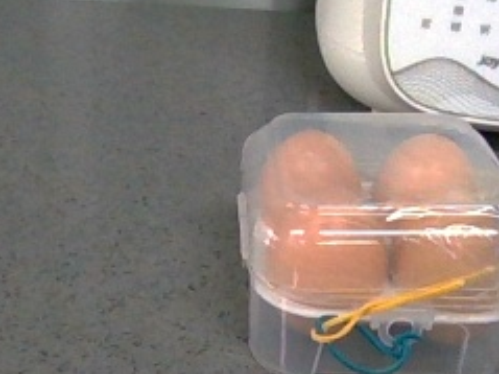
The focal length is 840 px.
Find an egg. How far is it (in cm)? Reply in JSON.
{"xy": [324, 262], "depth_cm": 28.1}
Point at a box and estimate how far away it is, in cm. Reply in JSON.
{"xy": [389, 230], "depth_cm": 28.3}
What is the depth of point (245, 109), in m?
0.52
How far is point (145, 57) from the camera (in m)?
0.59
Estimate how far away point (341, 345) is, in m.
0.29
